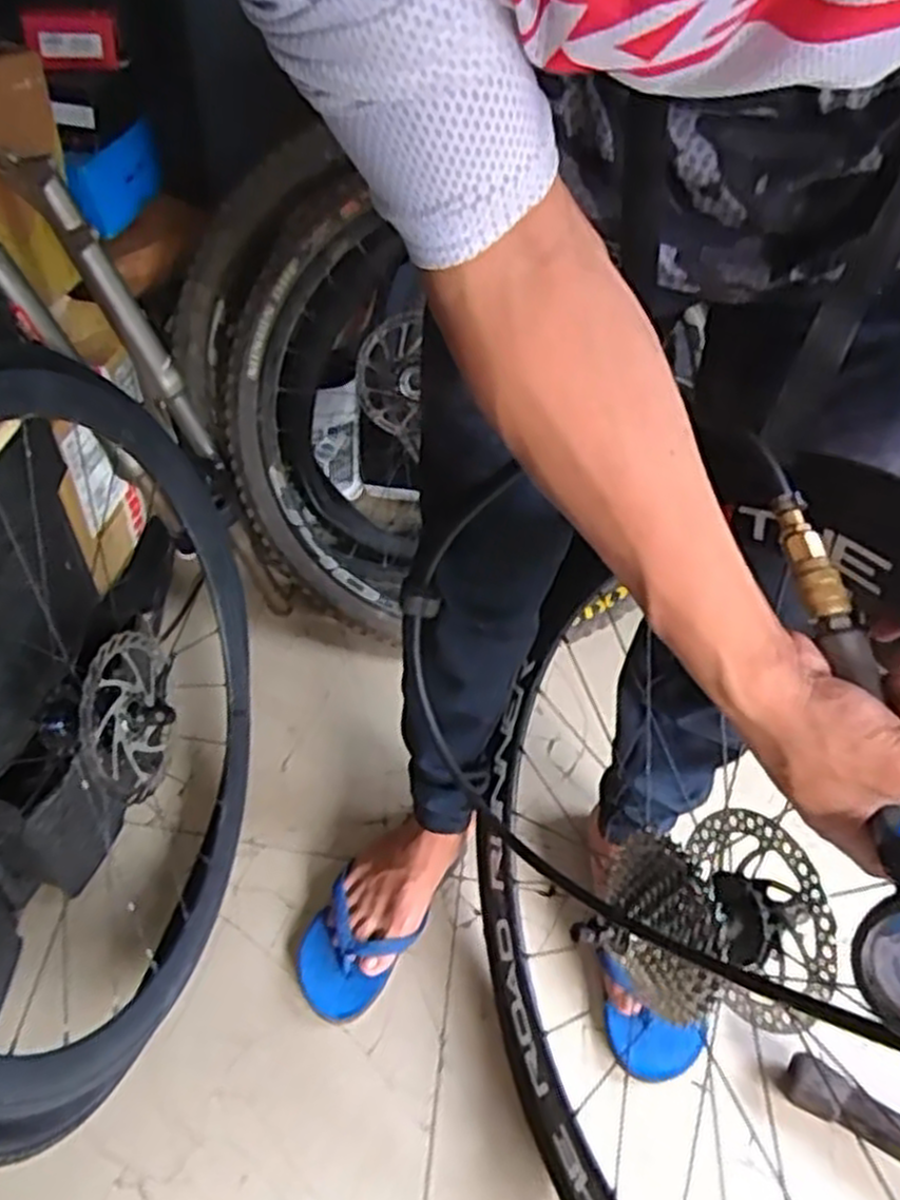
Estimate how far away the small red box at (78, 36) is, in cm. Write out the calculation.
Edges: (23, 39), (120, 39)
Physical size ≈ 12.4 cm
Size in the image = 120 − 23 = 97 px
Focal length ≈ 830 px
Depth = focal length × physical size / size in the image = 830 × 12.4 / 97 = 106.1 cm
